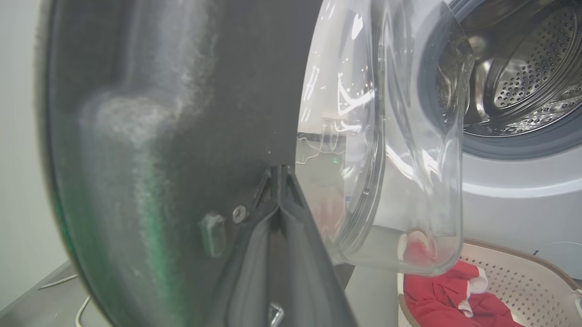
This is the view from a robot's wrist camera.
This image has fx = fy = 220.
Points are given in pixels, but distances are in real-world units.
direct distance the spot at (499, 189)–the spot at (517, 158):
7.6 cm
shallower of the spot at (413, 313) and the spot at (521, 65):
the spot at (413, 313)
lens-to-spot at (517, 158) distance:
41.7 cm
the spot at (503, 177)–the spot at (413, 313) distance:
32.9 cm
